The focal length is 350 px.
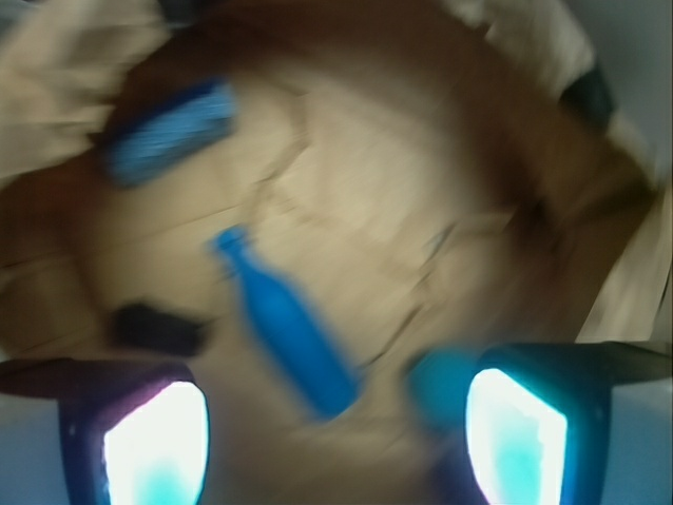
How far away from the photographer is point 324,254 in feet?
0.654

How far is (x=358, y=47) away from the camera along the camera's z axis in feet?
0.614

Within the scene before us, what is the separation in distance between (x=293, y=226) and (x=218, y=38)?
0.112m

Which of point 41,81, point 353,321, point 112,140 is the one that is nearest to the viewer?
point 41,81

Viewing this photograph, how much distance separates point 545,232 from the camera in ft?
0.692

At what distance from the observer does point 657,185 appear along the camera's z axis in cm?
11.1

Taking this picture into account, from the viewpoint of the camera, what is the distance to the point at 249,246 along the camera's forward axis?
0.628ft

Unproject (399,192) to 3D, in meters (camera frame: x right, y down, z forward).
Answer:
(0.037, -0.035, 0.205)

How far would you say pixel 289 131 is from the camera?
0.194m

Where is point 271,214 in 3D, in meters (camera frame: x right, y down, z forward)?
(-0.036, -0.021, 0.193)

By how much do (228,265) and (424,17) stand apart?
0.154m

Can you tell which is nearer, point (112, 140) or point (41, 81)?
point (41, 81)

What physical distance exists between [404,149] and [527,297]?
0.117 meters

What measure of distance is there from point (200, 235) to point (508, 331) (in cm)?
19.0

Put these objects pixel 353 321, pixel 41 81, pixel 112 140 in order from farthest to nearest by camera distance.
1. pixel 353 321
2. pixel 112 140
3. pixel 41 81

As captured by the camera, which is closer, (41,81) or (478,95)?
(41,81)

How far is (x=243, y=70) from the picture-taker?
18.8cm

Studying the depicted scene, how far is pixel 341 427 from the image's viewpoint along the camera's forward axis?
201mm

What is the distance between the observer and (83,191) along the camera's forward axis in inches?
6.87

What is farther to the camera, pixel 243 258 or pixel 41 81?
pixel 243 258

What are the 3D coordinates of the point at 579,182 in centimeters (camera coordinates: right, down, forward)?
(10.1, -2.9, 14.2)

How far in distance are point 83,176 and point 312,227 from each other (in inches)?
5.00

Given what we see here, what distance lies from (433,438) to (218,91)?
0.751 feet
